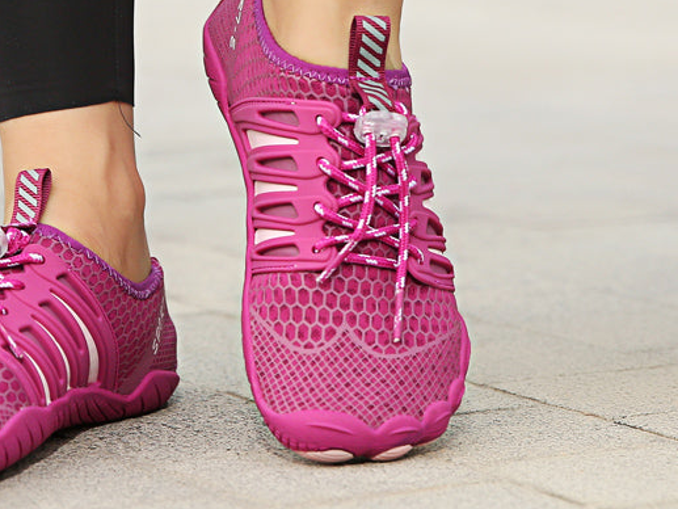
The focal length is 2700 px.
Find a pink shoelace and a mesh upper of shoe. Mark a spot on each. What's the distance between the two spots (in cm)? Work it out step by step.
Pink shoelace: at (371, 193), depth ≈ 120.3 cm
Mesh upper of shoe: at (353, 298), depth ≈ 120.0 cm
Difference across the image ≈ 4.7 cm
Depth difference = 120.3 − 120.0 = 0.3 cm
Total distance = √(difference across the image² + depth difference²) = √(4.7² + 0.3²) = 4.7 cm
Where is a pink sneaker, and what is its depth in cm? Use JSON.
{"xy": [335, 243], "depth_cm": 120.1}
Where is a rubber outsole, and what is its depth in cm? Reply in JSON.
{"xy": [328, 424], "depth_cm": 116.5}
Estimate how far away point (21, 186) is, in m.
1.227
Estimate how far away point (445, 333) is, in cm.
121.8
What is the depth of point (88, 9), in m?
1.226
